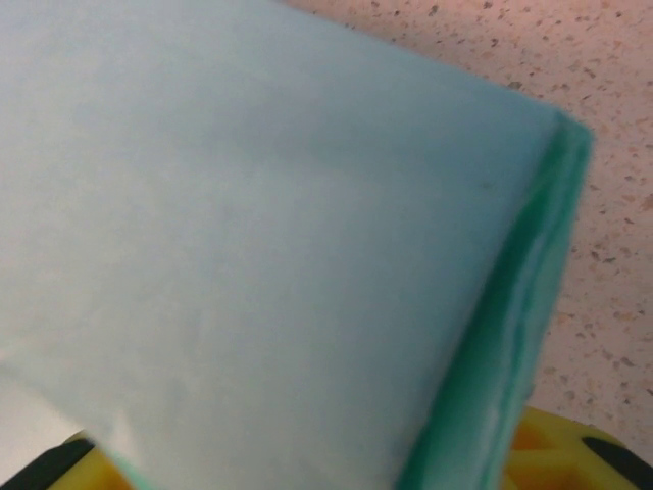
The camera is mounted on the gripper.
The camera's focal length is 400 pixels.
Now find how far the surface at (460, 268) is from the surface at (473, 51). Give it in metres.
0.086 metres
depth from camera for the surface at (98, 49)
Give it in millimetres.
187 millimetres
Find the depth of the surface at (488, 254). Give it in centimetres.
12.7 centimetres
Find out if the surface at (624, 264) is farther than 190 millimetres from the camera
no
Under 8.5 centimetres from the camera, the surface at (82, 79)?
no
